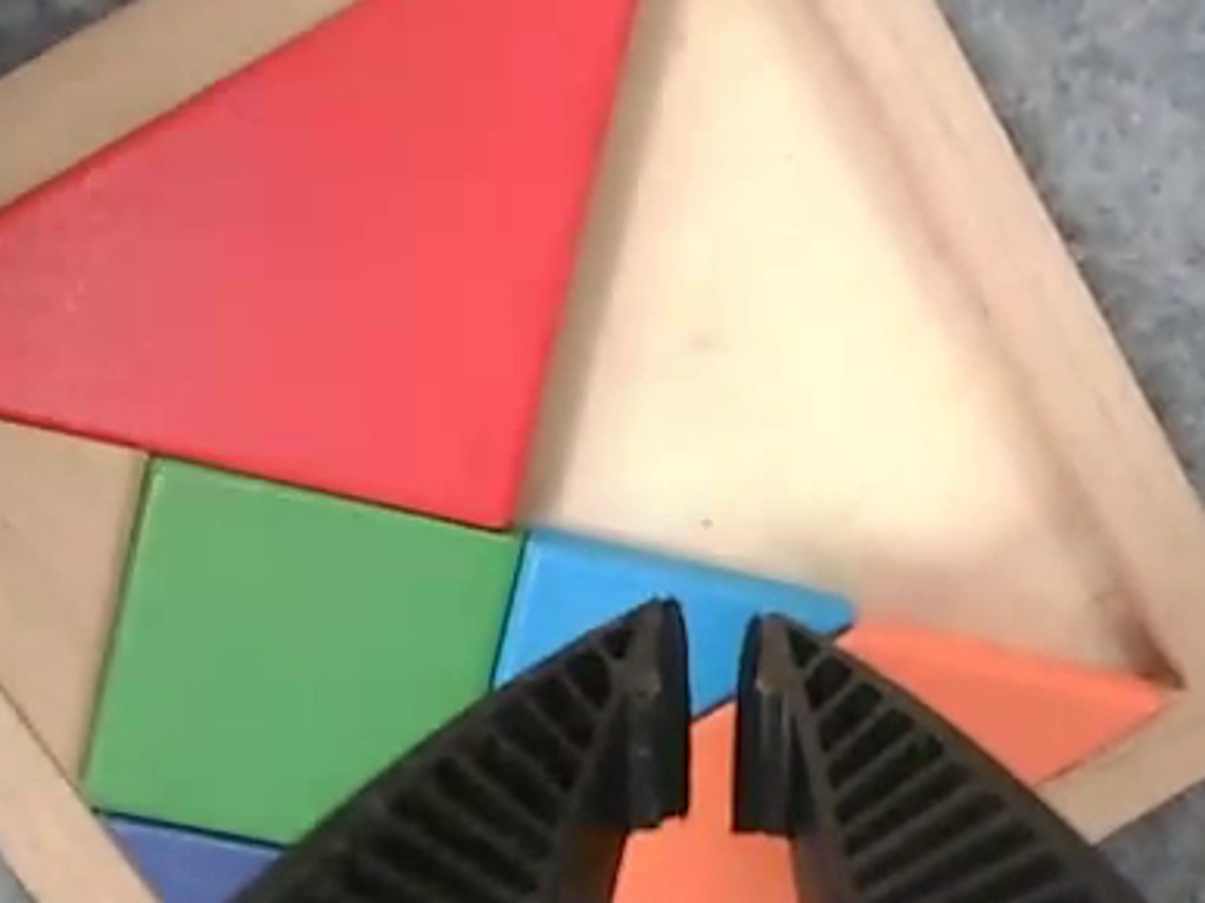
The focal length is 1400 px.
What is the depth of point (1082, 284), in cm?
14.5
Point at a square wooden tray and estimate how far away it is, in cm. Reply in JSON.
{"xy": [801, 85], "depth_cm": 14.5}
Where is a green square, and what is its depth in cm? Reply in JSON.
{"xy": [303, 633], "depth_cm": 13.8}
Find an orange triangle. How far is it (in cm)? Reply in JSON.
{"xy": [1035, 711], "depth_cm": 14.9}
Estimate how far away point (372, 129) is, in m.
0.133
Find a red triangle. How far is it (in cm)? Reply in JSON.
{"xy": [303, 281], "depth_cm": 13.4}
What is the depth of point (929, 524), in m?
0.152
